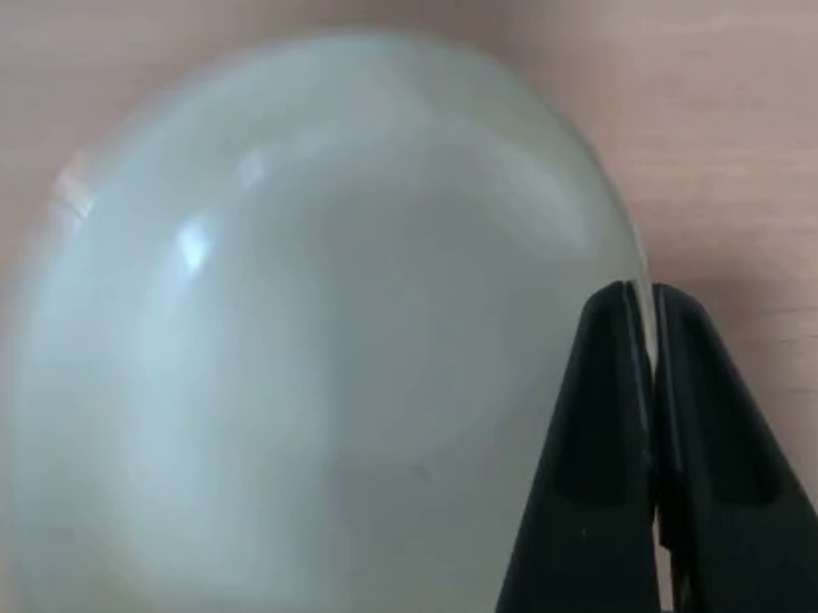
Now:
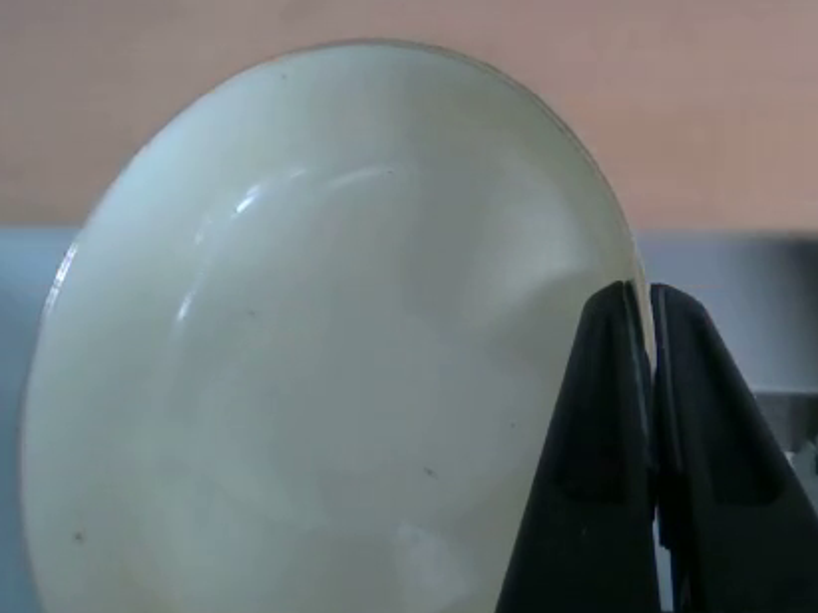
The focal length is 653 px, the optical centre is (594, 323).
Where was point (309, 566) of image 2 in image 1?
out of view
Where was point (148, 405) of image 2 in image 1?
out of view
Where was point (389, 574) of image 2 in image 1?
out of view
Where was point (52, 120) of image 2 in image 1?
out of view
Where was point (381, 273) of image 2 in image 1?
out of view
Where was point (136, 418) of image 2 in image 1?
out of view
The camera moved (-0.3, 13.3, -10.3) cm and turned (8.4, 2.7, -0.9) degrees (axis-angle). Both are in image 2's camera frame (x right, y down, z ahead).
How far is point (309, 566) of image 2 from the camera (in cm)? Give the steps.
In image 1: out of view, so can't triangulate
Depth: about 17.3 cm
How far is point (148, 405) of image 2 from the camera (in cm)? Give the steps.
In image 1: out of view, so can't triangulate
Depth: about 17.8 cm
